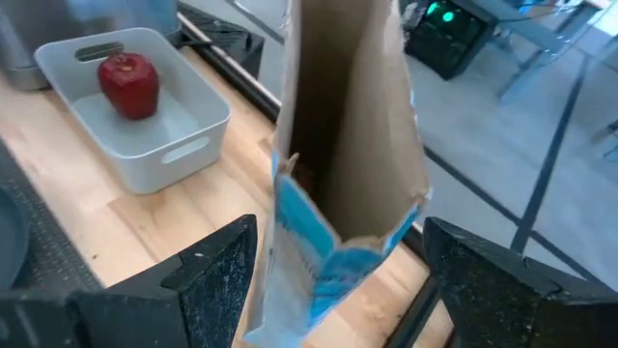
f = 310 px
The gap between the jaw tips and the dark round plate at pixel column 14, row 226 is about 34.2 centimeters.
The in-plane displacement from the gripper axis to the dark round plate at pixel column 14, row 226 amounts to 29.1 centimeters left and 9.0 centimeters down.
